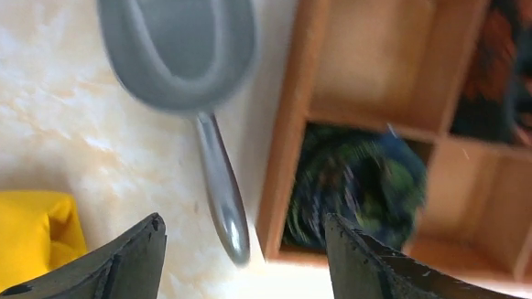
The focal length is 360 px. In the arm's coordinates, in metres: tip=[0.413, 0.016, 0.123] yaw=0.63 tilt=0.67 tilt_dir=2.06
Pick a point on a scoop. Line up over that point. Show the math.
Scoop: pixel (177, 15)
Spot straight below the gripper: (235, 188)
Error right in the picture ≈ -0.033 m
Error up in the picture ≈ 0.103 m
Picture right, in the arm's axes = (cos(yaw), sin(yaw)) = (cos(0.63), sin(0.63)) = (0.808, 0.589)
Picture up, in the arm's axes = (-sin(yaw), cos(yaw)) = (-0.589, 0.808)
Move = error right × picture right + error up × picture up = -0.033 × (0.808, 0.589) + 0.103 × (-0.589, 0.808) = (-0.087, 0.064) m
Goal = tip + move = (0.413, 0.016) + (-0.087, 0.064) = (0.326, 0.080) m
Distance to move = √((-0.087)² + 0.064²) = 0.108 m
Lined up to begin with (within 0.02 m)? 0.108 ≥ 0.02, so no
